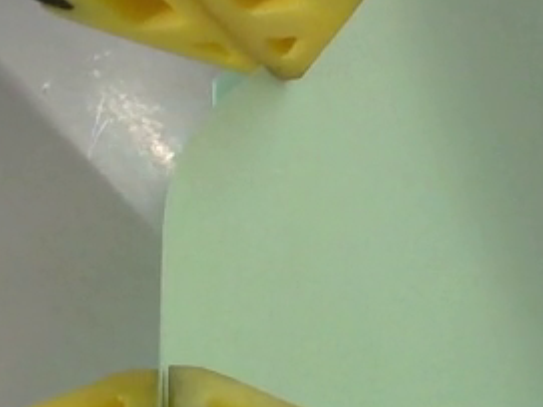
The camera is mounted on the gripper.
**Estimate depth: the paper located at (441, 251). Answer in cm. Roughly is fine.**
18 cm

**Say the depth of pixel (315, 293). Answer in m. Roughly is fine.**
0.16 m

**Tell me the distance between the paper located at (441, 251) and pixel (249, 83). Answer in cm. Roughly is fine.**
5 cm

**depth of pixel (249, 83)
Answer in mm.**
169 mm

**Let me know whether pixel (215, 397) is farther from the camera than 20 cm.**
no

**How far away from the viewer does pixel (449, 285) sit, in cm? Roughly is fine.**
17 cm

